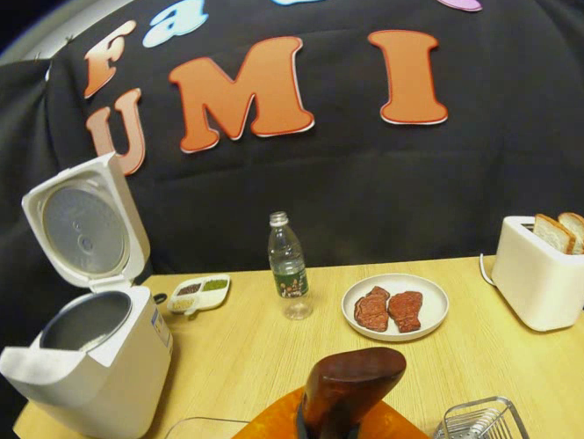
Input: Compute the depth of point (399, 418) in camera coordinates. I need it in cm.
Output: 8.3
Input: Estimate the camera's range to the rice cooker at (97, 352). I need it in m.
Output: 0.264
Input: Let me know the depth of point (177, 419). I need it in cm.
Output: 29.1
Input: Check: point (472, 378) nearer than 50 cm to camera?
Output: Yes.
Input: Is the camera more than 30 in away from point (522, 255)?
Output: No.
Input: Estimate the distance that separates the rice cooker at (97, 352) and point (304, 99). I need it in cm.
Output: 67.1
